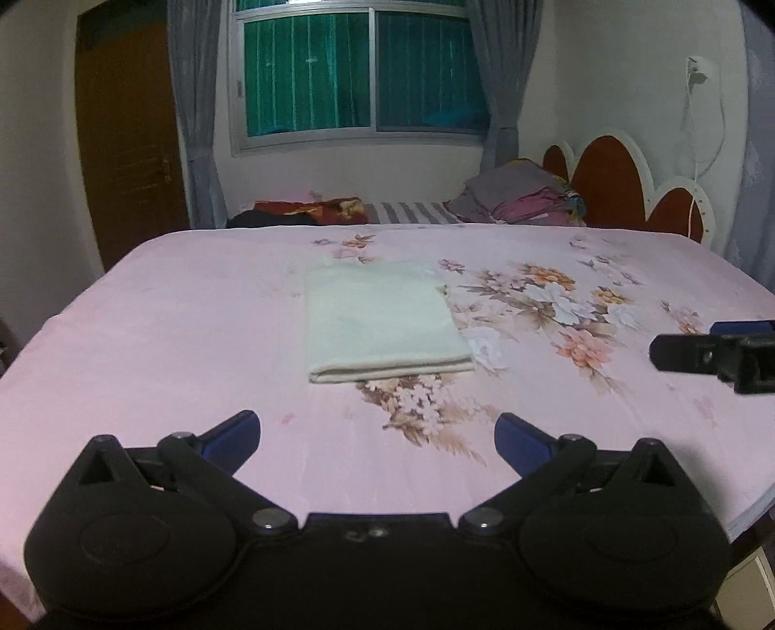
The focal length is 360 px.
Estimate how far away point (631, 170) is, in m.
1.31
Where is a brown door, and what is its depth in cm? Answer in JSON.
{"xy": [131, 146], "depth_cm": 172.9}
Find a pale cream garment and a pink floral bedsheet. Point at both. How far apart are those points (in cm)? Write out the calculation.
Pale cream garment: at (383, 322), depth ≈ 42.3 cm
Pink floral bedsheet: at (170, 339), depth ≈ 43.1 cm
Offset in the image plane ≈ 29.2 cm
Depth offset = 43.1 − 42.3 = 0.8 cm
Total distance = √(offset in the image plane² + depth offset²) = √(29.2² + 0.8²) = 29.2 cm
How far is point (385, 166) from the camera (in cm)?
210.0
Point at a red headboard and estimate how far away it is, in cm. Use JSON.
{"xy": [611, 189], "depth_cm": 147.7}
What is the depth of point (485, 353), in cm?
42.5
